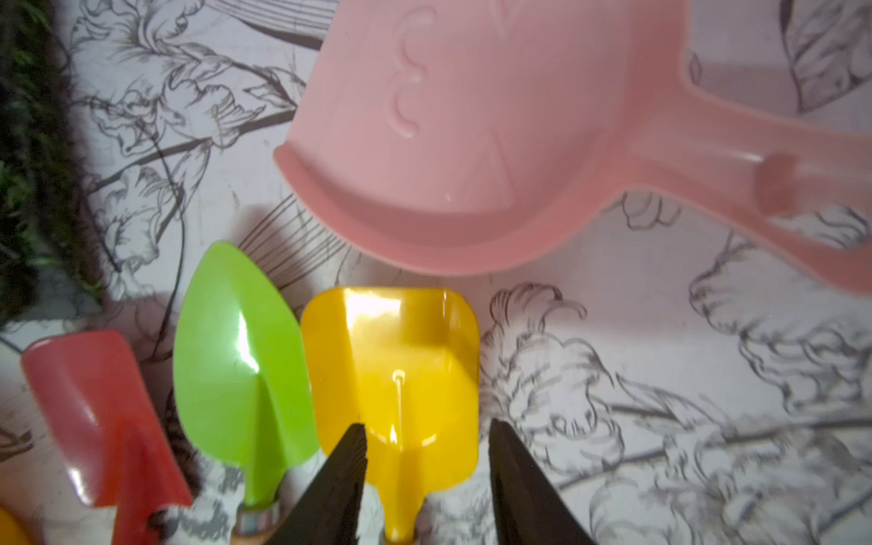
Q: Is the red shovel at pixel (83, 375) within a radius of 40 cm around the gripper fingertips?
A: Yes.
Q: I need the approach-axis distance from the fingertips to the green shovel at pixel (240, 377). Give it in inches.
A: 1.6 in.
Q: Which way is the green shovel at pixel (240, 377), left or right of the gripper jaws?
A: Left.
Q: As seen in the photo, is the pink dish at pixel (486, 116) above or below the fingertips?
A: Above.
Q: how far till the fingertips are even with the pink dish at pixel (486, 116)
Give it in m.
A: 0.075 m.
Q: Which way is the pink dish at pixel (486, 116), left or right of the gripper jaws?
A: Right.
